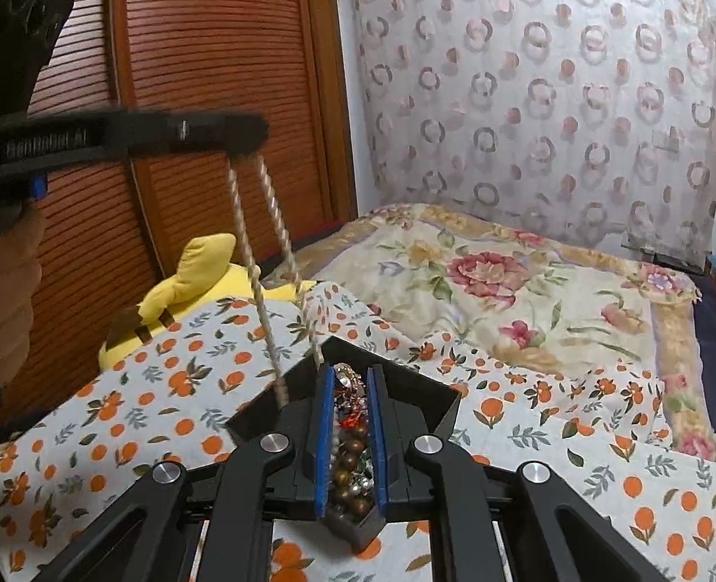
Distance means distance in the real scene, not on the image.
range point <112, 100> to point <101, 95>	1.4 inches.
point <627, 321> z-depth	29.6 inches.
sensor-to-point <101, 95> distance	22.6 inches.
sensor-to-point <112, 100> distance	23.8 inches.
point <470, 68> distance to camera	61.7 inches.
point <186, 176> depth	32.5 inches.
